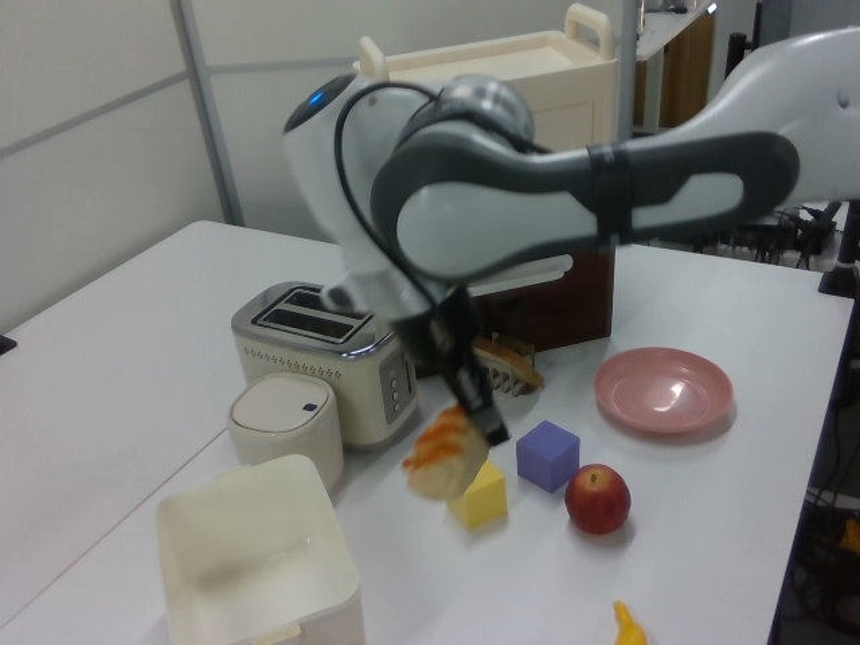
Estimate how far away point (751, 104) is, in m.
0.497
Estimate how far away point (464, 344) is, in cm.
68.1
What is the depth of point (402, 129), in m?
0.587
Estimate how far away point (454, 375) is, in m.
0.691
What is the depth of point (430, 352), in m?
0.679
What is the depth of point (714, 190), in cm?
49.4
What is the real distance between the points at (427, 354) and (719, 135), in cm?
29.4
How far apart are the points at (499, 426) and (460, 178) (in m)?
0.322
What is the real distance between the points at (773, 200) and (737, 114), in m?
0.058
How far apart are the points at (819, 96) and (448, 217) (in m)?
0.237
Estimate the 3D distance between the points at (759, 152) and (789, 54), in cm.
8.2
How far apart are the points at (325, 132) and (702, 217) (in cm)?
25.9
